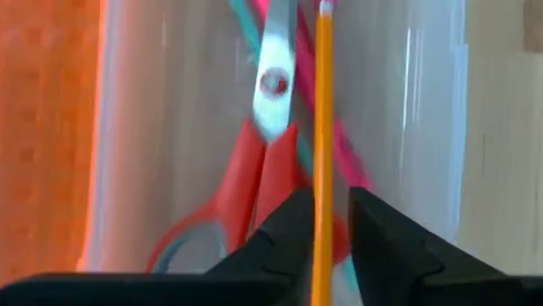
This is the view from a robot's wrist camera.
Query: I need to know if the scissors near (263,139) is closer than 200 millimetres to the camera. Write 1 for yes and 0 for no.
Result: 1
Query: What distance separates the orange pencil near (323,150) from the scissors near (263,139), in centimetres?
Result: Around 2.5 centimetres.
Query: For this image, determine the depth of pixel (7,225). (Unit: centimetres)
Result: Around 17.3 centimetres.
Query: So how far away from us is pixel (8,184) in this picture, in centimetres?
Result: Around 17.3 centimetres.
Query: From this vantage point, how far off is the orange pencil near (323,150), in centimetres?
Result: Around 12.3 centimetres.
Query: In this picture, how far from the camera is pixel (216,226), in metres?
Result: Around 0.138 metres.
